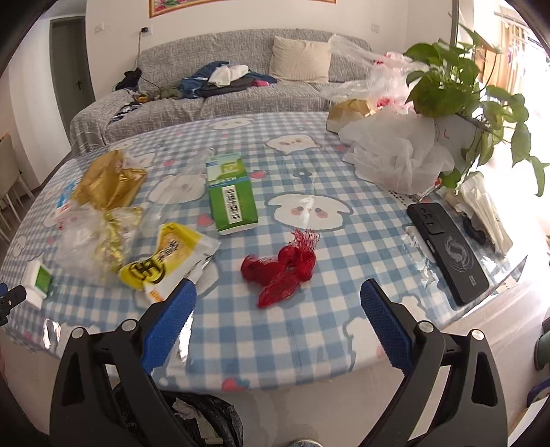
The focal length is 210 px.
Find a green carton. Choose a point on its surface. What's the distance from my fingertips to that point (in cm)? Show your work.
Where the fingertips would meet: at (282, 282), depth ≈ 12.9 cm
Green carton: at (230, 188), depth ≈ 22.8 cm
Ahead = object depth − fingertip depth = 22.8 − 12.9 = 9.9 cm
Right of the fingertips ≈ -5.7 cm
Down from the fingertips ≈ -7.6 cm
Total distance = √(ahead² + right² + down²) = √(9.9² + (-5.7)² + (-7.6)²) = 13.7 cm
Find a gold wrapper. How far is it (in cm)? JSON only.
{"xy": [109, 185], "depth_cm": 26.4}
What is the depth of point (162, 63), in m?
1.064
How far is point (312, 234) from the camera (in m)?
0.243
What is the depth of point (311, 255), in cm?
20.3
